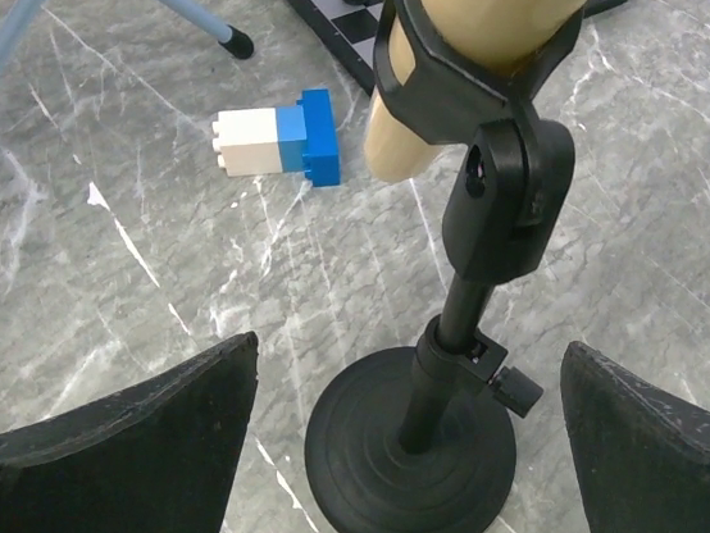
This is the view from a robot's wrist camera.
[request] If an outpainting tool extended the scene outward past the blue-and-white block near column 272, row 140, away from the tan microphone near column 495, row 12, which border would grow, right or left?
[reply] Left
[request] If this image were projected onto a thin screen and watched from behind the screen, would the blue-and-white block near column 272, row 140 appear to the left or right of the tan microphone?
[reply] Right
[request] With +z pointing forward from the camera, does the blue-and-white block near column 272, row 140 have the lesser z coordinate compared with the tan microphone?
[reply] No
